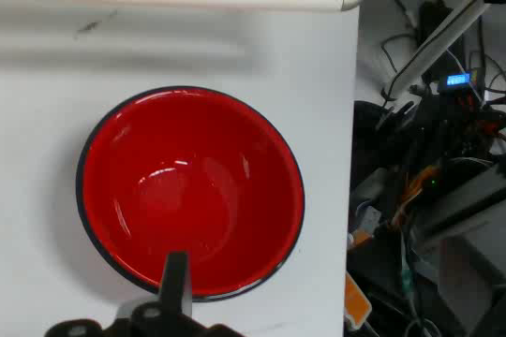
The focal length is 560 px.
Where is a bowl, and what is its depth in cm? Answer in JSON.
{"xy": [191, 192], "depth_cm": 42.7}
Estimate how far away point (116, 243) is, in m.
0.370
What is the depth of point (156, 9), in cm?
48.5
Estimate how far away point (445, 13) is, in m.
1.332
